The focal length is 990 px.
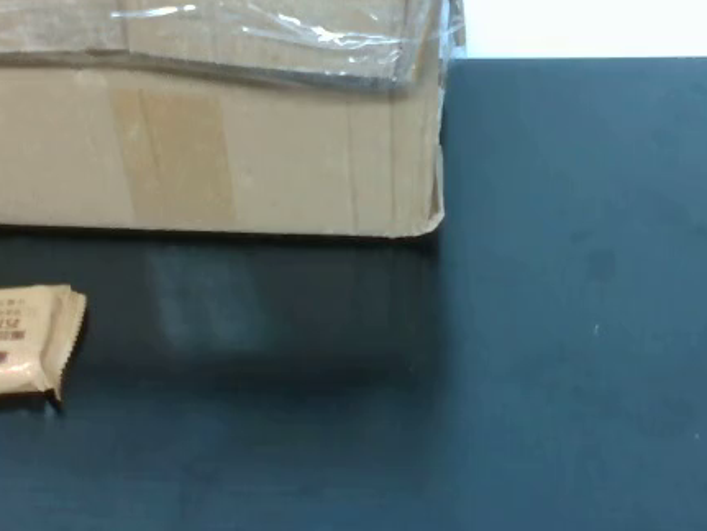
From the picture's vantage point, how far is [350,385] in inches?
16.79

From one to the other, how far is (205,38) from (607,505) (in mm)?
251

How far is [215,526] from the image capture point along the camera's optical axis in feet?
1.215

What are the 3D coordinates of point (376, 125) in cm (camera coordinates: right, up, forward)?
(1.1, 6.4, 45.9)

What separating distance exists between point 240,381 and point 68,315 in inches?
3.61

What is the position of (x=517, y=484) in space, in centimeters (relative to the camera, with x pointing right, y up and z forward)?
(6.4, -8.5, 38.0)

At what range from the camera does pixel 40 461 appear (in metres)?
0.400

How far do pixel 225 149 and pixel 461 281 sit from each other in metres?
0.128

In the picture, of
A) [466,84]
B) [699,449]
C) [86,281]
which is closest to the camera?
[699,449]

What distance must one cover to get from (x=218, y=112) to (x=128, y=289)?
9.5 centimetres

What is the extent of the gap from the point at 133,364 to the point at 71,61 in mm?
135

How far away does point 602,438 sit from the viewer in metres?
0.397

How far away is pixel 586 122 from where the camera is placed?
1.936 feet

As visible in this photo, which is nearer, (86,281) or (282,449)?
(282,449)

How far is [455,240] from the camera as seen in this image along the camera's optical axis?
1.657 ft

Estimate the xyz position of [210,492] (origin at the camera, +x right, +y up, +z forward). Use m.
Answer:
(-0.055, -0.088, 0.383)

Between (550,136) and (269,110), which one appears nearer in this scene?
(269,110)

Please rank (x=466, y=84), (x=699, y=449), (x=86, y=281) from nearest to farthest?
1. (x=699, y=449)
2. (x=86, y=281)
3. (x=466, y=84)

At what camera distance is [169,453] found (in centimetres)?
40.0

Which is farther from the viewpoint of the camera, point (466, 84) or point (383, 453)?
point (466, 84)

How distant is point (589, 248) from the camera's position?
0.497 m

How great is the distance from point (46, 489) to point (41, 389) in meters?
0.054

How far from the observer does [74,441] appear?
1.334 ft
